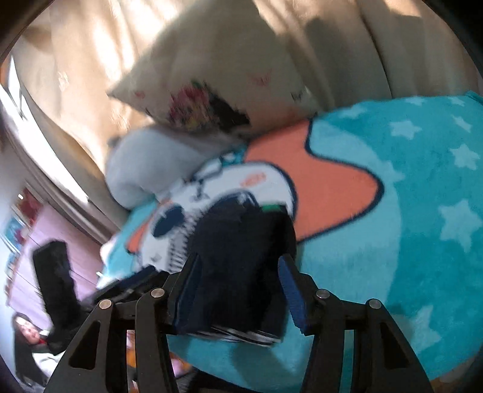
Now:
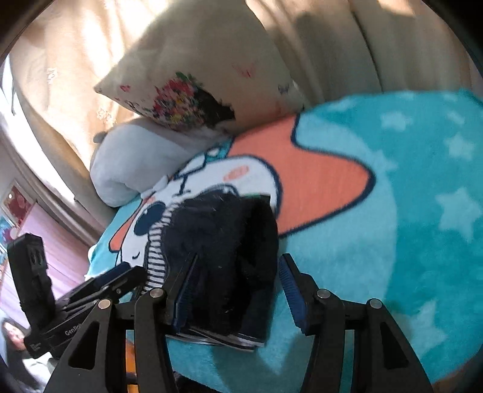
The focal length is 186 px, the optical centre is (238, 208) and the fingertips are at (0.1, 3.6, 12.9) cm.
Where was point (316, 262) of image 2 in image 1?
[328, 267]
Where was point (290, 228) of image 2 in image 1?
[305, 236]
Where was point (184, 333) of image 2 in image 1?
[205, 331]
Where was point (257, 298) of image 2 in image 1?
[276, 299]
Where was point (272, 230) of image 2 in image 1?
[291, 239]
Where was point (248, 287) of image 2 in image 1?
[268, 289]
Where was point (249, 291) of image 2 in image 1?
[269, 292]
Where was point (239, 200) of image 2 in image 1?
[257, 208]
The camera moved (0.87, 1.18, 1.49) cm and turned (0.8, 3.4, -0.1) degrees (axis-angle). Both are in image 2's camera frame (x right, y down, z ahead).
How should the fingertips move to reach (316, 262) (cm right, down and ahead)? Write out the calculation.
Same point in image 1: (328, 267)
Lens distortion: too large to triangulate
Depth ≈ 13.4 cm
Right of the camera ≈ 6.2 cm
Down from the camera ≈ 4.3 cm
Offset = (right, down, depth) − fingertips = (6.2, 4.3, 13.4) − (0.1, 3.6, 12.9) = (6.1, 0.7, 0.5) cm
Would the fingertips close on that exact spot? no
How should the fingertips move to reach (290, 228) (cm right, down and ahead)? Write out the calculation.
Same point in image 1: (305, 236)
Lens distortion: small
With the camera's turn undone = (305, 236) rotated by (-0.8, -3.4, 0.1) degrees = (293, 238)
Disparity in y = 238 − 228 = 10 px
Pixels from centre = 238 − 208 = 30 px
Depth = (focal length × move down − pixels from centre × move ahead) / disparity = (186 × 1.18 − 30 × 1.49) / 10 = (219.48 − 44.7) / 10 = 174.78 / 10 = 17.5 cm
Right of the camera ≈ 5.0 cm
Down from the camera ≈ 2.0 cm
Offset = (right, down, depth) − fingertips = (5.0, 2.0, 17.5) − (0.1, 3.6, 12.9) = (4.9, -1.6, 4.6) cm
Would the fingertips close on that exact spot? no
